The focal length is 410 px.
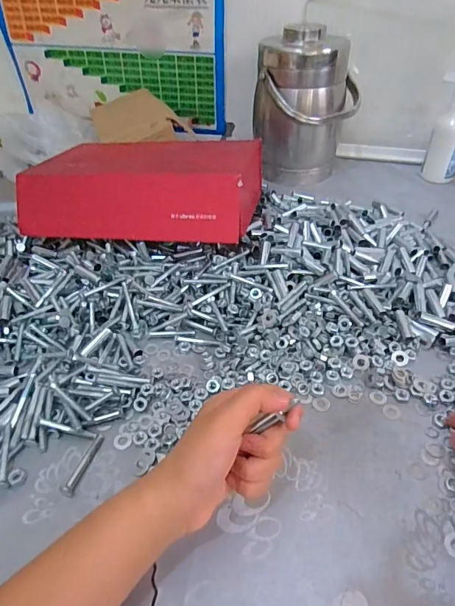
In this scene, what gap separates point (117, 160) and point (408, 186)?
505 mm

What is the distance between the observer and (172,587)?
28.3cm

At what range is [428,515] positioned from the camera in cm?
31.6

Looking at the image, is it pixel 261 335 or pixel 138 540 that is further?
pixel 261 335

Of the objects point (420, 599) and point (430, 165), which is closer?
point (420, 599)

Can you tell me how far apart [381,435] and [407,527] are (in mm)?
77

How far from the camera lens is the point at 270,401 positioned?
267 millimetres

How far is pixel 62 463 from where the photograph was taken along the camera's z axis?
1.174 feet

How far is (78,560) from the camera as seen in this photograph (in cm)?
23.9

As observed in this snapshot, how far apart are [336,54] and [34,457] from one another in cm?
69.6

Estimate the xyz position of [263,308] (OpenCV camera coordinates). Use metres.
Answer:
(0.040, 0.006, 0.465)

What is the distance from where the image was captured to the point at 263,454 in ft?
0.91

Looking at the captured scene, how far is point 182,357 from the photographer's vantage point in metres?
0.45

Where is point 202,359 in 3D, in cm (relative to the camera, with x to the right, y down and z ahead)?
(-2.7, 6.1, 44.1)

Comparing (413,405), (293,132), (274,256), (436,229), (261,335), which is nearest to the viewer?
(413,405)

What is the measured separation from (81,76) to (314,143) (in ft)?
1.74

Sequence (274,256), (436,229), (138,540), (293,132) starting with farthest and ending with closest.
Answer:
1. (293,132)
2. (436,229)
3. (274,256)
4. (138,540)

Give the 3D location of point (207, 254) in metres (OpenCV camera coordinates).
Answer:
(-0.026, -0.064, 0.543)

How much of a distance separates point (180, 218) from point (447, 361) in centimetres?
33.7

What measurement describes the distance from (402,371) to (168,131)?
0.56m

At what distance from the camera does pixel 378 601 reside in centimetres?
27.4

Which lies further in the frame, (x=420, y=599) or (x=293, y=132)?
(x=293, y=132)

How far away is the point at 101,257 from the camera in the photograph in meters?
0.53
